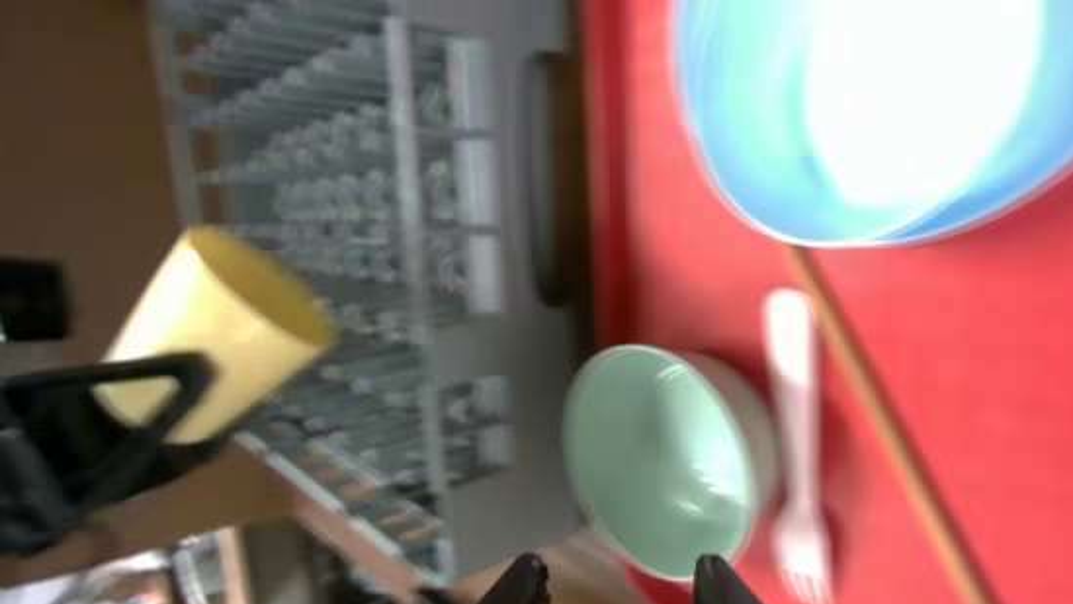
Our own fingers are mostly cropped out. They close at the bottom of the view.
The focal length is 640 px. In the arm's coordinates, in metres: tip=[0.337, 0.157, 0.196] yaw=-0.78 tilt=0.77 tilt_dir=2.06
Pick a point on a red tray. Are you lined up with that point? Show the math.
Red tray: pixel (1052, 329)
Where the gripper would land, going straight down: (986, 358)
Gap right in the picture: about 0.019 m
Gap up in the picture: about 0.013 m
Picture right, in the arm's axes = (cos(yaw), sin(yaw)) = (cos(-0.78), sin(-0.78)) = (0.711, -0.703)
Picture up, in the arm's axes = (-sin(yaw), cos(yaw)) = (0.703, 0.711)
Move = gap right * picture right + gap up * picture up = 0.019 * (0.711, -0.703) + 0.013 * (0.703, 0.711) = (0.023, -0.004) m
Target = tip + move = (0.337, 0.157) + (0.023, -0.004) = (0.360, 0.153) m
Length of the move = sqrt(0.023^2 + (-0.004)^2) = 0.023 m
Lined up (within 0.02 m)? 0.023 >= 0.02, so no
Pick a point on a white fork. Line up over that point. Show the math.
White fork: pixel (802, 536)
Where the gripper would land, going straight down: (986, 358)
Gap right in the picture: about -0.068 m
Gap up in the picture: about -0.098 m
Picture right, in the arm's axes = (cos(yaw), sin(yaw)) = (cos(-0.78), sin(-0.78)) = (0.711, -0.703)
Picture up, in the arm's axes = (-sin(yaw), cos(yaw)) = (0.703, 0.711)
Move = gap right * picture right + gap up * picture up = -0.068 * (0.711, -0.703) + (-0.098) * (0.703, 0.711) = (-0.117, -0.022) m
Target = tip + move = (0.337, 0.157) + (-0.117, -0.022) = (0.220, 0.135) m
Length of the move = sqrt((-0.117)^2 + (-0.022)^2) = 0.119 m
Lined up to begin with (within 0.02 m)? 0.119 >= 0.02, so no
